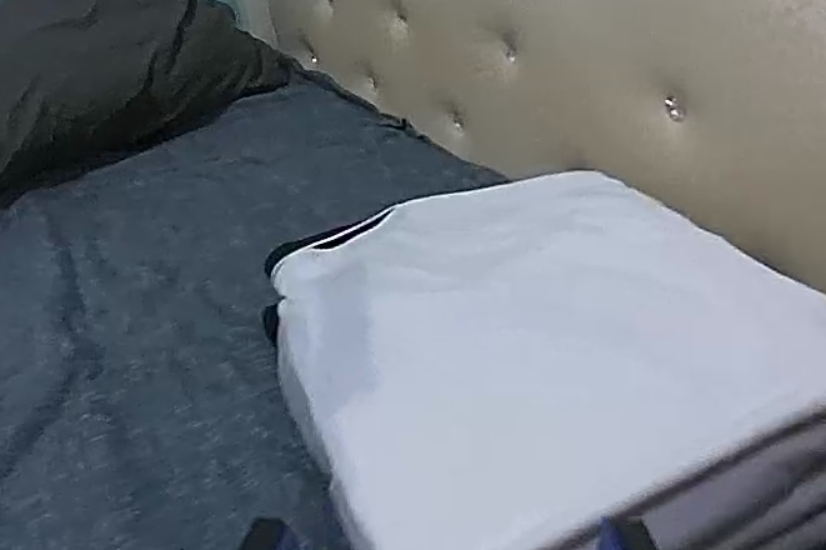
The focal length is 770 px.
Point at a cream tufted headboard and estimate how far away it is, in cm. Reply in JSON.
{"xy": [544, 14], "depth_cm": 58.7}
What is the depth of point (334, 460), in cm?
36.4
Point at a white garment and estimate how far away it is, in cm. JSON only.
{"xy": [501, 369], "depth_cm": 36.1}
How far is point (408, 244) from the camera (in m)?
0.494
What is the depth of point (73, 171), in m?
0.952
